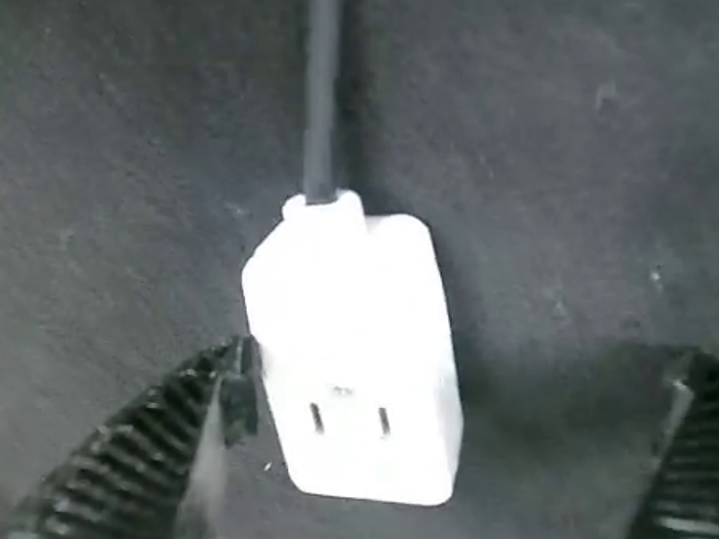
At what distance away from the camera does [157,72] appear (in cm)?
11.5

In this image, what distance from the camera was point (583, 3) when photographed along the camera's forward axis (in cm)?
9.6

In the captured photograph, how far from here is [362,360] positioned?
0.120 metres

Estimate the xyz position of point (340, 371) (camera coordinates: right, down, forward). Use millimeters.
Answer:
(-3, 17, 120)

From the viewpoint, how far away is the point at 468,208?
118mm

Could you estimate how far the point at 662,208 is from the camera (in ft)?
0.364

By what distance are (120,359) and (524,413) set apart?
88 mm

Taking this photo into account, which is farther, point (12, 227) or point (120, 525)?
point (12, 227)

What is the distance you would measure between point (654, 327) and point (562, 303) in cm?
1.5

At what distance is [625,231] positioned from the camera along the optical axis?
114mm

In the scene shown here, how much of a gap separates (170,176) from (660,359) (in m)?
0.090

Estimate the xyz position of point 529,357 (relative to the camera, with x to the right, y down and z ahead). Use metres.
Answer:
(0.030, 0.016, 0.134)

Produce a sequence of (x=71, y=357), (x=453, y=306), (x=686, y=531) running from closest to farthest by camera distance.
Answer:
(x=686, y=531)
(x=453, y=306)
(x=71, y=357)

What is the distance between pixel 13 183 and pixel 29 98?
0.021 meters

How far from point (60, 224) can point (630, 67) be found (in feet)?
0.346

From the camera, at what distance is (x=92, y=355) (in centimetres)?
16.4

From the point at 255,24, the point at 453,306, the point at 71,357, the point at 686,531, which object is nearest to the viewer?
the point at 686,531

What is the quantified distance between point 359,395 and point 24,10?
8.4cm

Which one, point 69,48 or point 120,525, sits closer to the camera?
point 120,525

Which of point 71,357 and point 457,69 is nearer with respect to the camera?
point 457,69

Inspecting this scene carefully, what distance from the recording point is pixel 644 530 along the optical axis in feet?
0.287

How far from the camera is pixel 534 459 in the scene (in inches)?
5.90

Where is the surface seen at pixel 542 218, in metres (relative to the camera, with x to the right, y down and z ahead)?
(0.028, -0.008, 0.116)
